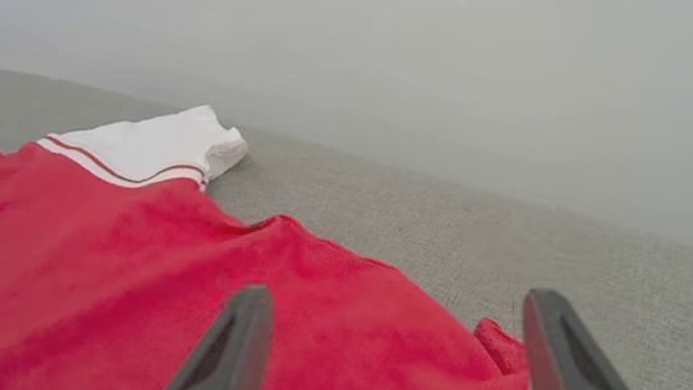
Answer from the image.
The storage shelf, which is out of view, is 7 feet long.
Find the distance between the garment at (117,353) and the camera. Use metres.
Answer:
About 0.318 m.
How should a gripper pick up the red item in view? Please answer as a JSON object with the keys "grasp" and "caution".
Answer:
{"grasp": "pinch a raised fold or edge gently", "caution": "lift slowly to avoid snagging or stretching it"}
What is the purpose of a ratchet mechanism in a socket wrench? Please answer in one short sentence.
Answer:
It allows a fastener to be turned in one direction without removing the wrench between strokes.
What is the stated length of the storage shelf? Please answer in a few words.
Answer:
7 feet long
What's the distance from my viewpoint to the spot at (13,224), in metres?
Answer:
About 0.402 m.
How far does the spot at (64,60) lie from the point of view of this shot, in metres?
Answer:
About 0.902 m.
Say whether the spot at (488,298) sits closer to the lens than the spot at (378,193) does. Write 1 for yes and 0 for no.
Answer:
1
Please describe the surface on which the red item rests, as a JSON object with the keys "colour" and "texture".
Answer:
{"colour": "grey", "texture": "woven, fabric-like"}
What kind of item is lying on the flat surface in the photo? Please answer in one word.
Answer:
Garment
